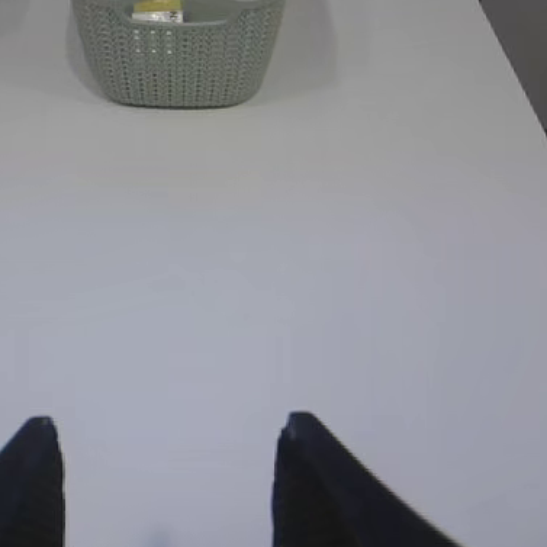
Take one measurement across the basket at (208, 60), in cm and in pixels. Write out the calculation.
True size: about 13.5 cm
Opposite edges: (80, 36), (276, 36)
Size in the image = 276 - 80 = 196 px
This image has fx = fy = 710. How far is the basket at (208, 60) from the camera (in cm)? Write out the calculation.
Distance from the camera = focal length * true size / size in the image = 710 * 13.5 / 196 = 48.9 cm
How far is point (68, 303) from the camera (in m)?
0.42
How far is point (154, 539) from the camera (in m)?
0.33
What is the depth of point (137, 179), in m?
0.48
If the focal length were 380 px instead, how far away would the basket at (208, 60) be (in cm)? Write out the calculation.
Distance from the camera = focal length * true size / size in the image = 380 * 13.5 / 196 = 26.2 cm
